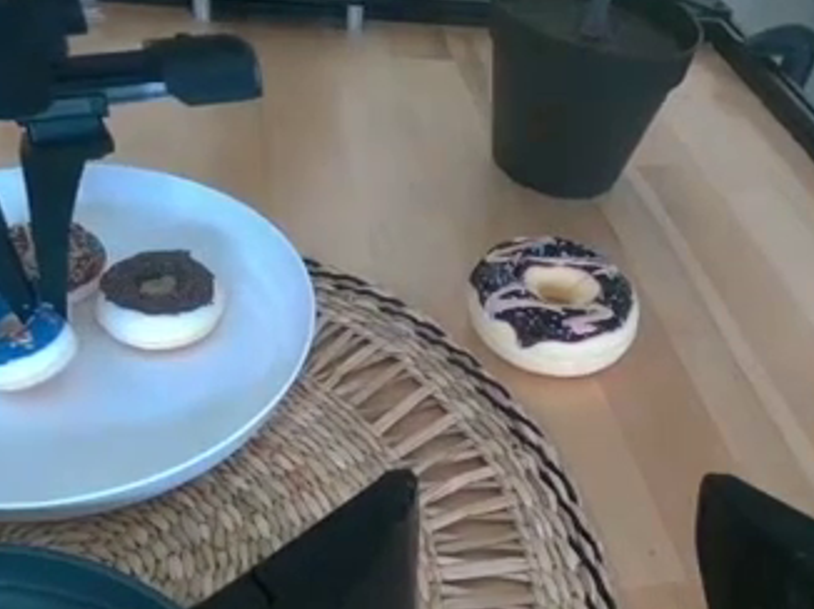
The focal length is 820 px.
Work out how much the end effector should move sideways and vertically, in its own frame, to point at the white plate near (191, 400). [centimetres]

The gripper should go 12.9 cm to the left and 6.1 cm down.

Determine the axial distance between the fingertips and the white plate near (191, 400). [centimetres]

20.7 cm more.

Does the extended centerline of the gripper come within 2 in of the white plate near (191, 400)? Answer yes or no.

No

